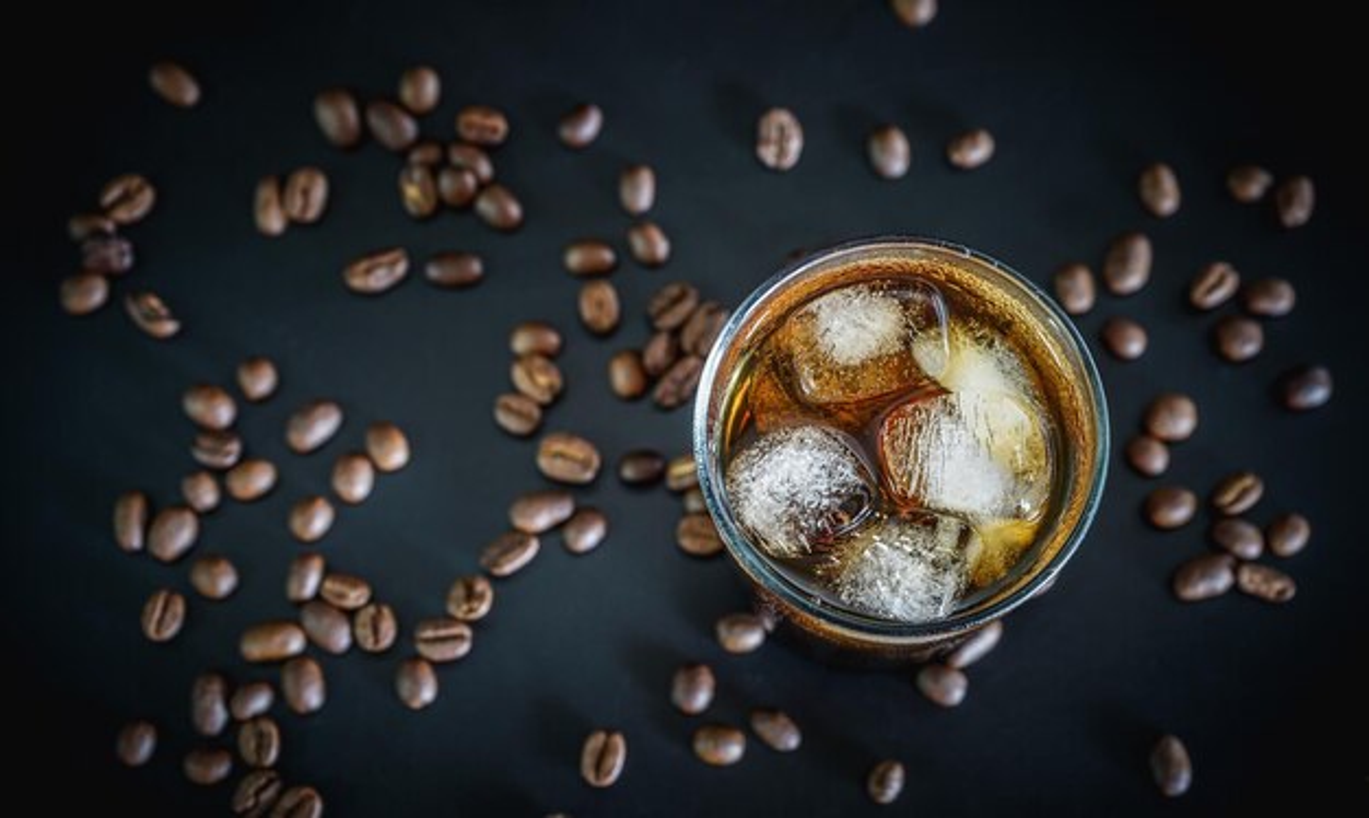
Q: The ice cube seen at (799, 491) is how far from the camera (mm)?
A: 319mm
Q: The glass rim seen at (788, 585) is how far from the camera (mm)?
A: 309mm
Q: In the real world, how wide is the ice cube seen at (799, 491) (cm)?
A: 2.6cm
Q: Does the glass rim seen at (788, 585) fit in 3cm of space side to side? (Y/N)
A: N
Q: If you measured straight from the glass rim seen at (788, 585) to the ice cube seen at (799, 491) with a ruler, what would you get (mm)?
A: 19mm
